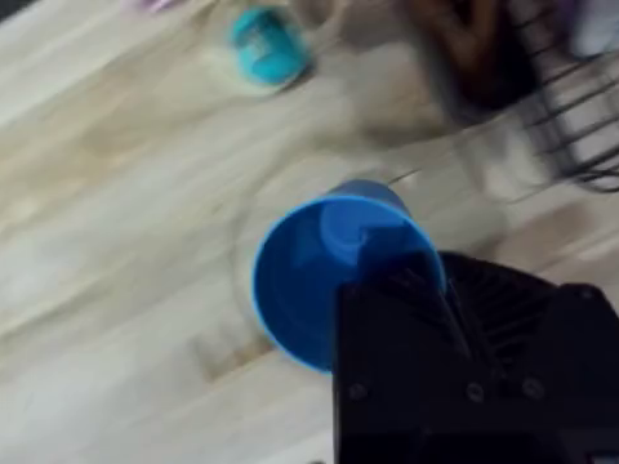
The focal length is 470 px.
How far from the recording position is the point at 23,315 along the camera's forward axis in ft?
1.60

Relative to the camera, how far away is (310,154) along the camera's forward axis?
1.460 feet

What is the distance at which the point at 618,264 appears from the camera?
411 mm

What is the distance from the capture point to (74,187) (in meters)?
0.48

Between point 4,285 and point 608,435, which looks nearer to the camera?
point 608,435

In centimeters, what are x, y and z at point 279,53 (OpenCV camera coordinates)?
(-2.3, -13.7, 36.4)

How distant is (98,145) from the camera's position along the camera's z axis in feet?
1.55

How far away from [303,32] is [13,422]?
49.1 cm

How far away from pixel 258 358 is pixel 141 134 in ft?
0.81

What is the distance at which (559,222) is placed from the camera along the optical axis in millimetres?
417

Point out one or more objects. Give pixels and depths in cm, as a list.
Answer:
- teal mug [268,47]: 35.8 cm
- cup [320,290]: 20.8 cm

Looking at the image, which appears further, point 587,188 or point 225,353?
point 225,353

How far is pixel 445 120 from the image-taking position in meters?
0.43

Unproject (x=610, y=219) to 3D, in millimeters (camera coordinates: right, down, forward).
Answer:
(268, -11, 411)

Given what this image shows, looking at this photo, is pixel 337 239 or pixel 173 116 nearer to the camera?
pixel 337 239

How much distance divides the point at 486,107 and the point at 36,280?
45.3 centimetres

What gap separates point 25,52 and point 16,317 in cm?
26.9

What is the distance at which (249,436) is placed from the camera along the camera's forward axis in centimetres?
46.1
